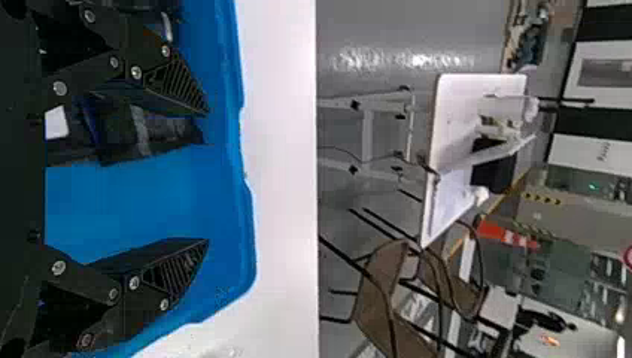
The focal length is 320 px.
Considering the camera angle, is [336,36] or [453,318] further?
[453,318]

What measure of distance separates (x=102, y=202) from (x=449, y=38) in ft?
9.576

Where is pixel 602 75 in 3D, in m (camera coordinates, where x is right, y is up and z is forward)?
(6.056, 2.169, 6.757)

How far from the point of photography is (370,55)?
6.232 ft

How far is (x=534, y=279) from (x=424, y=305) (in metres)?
7.107

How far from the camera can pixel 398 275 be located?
70.18 inches

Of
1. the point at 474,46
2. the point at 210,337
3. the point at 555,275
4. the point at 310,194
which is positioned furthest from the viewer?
the point at 555,275

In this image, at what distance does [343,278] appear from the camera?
2175 millimetres

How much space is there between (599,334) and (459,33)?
29.758 ft

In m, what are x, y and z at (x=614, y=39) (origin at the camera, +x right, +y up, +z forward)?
(5.932, 2.752, 6.372)

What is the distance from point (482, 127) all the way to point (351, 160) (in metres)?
0.781

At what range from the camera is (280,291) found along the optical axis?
52.3 centimetres

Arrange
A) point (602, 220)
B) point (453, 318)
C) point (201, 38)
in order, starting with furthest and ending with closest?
point (602, 220), point (453, 318), point (201, 38)

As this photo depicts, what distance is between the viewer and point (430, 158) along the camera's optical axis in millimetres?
1025

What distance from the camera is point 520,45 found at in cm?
407.5

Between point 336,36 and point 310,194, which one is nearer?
point 310,194

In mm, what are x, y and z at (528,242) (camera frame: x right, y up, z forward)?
(2816, -859, 4249)

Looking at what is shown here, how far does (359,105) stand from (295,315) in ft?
2.970

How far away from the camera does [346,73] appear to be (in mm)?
1780

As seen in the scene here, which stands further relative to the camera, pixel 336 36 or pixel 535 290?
pixel 535 290

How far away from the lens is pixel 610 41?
6519 mm

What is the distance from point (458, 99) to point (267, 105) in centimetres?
89.8

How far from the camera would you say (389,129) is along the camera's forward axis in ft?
7.159
